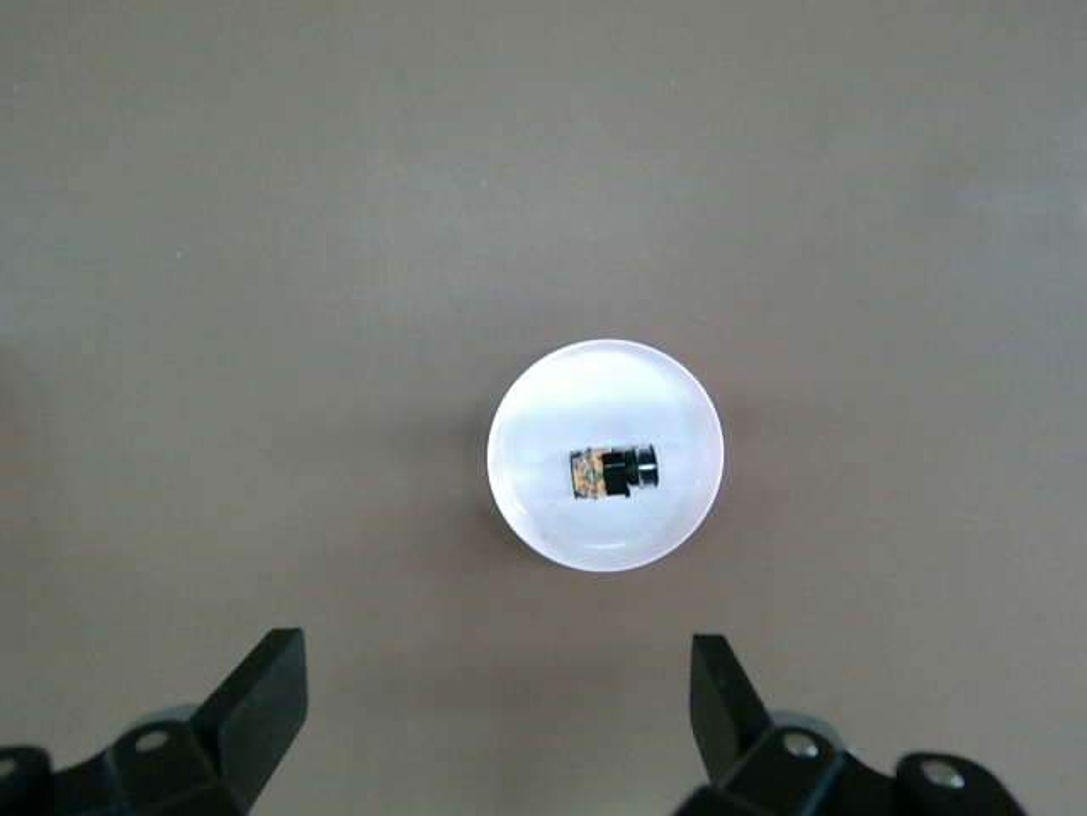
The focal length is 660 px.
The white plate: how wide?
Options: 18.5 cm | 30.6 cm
18.5 cm
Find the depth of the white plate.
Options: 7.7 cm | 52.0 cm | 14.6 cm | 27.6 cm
52.0 cm
